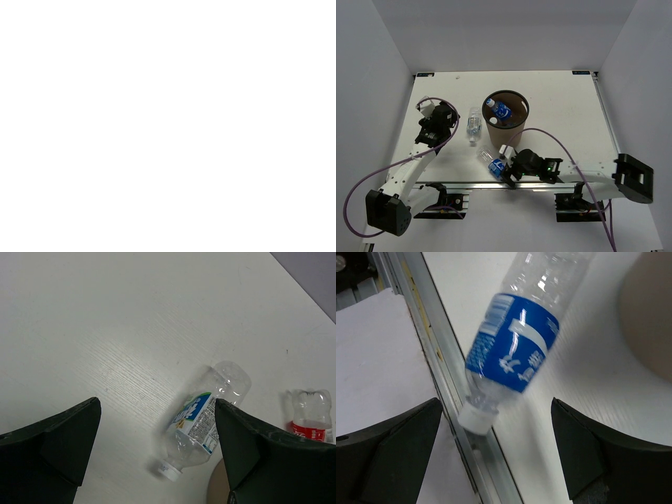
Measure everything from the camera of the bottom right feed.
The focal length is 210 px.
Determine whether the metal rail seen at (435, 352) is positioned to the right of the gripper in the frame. nope
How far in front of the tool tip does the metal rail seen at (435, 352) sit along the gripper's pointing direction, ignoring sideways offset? about 0.081 m
